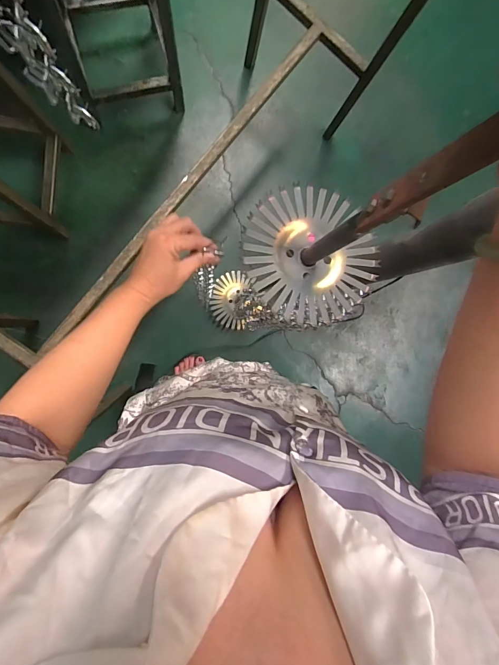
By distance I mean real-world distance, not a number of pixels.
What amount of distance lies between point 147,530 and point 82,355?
0.817 feet

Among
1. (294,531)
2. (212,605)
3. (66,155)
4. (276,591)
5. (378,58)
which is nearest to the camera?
(212,605)

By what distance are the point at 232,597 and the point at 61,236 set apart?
50.64 inches

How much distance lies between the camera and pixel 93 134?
1205 millimetres

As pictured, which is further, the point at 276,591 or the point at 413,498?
the point at 413,498

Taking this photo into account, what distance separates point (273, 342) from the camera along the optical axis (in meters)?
1.354

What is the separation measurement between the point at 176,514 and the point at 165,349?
3.806 ft

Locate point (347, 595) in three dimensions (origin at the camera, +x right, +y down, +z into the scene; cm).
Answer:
(5.3, 14.2, 19.3)

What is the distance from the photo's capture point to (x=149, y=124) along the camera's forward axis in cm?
126.6

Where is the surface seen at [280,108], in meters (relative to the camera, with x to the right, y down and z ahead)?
(0.113, -0.817, 1.318)

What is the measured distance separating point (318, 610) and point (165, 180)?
1.336 m

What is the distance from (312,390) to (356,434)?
1121 millimetres

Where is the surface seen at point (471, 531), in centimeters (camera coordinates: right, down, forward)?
(14.8, 13.2, 23.7)

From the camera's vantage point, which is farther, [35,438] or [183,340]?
[183,340]

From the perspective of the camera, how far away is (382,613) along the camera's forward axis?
7.13 inches

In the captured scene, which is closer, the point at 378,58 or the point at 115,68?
the point at 378,58

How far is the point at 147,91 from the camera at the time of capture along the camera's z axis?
3.731 feet

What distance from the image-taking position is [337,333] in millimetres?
1381

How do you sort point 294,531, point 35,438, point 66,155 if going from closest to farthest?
point 294,531
point 35,438
point 66,155

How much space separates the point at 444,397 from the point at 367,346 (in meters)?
1.146

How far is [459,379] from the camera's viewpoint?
0.899 feet

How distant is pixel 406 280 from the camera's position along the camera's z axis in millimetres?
1378

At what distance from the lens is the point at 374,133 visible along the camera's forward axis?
139.7 cm
